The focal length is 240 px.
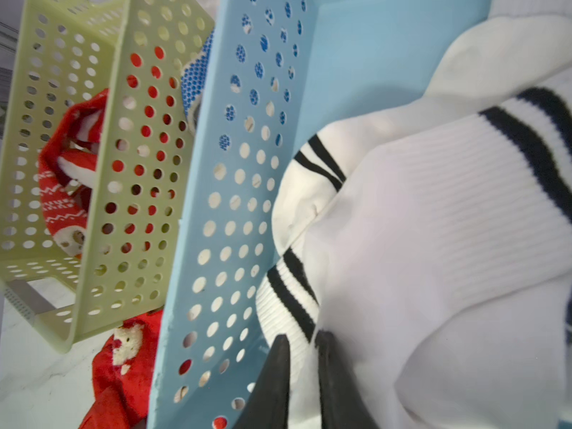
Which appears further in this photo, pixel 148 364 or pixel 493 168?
pixel 148 364

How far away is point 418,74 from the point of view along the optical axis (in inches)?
5.76

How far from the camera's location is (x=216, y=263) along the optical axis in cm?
14.4

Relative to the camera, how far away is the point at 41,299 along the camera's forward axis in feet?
0.761

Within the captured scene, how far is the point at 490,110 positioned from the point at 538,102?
0.017 metres

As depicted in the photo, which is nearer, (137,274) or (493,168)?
(493,168)

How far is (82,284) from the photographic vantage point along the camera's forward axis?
17.7 centimetres

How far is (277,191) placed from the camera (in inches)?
7.10

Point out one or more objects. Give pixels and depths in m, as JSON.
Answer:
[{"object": "striped sock", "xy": [288, 297], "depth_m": 0.147}]

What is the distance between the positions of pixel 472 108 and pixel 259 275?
0.534ft

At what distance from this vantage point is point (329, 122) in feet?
0.571

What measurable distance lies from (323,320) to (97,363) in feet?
0.982

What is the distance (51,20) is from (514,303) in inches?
18.17

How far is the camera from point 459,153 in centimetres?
9.9

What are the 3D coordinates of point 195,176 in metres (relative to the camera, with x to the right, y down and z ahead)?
(-0.044, -0.018, 0.122)

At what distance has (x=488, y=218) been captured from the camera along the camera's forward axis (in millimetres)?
89

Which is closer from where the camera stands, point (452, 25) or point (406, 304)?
point (406, 304)

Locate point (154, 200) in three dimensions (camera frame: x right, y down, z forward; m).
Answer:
(-0.112, -0.011, 0.215)
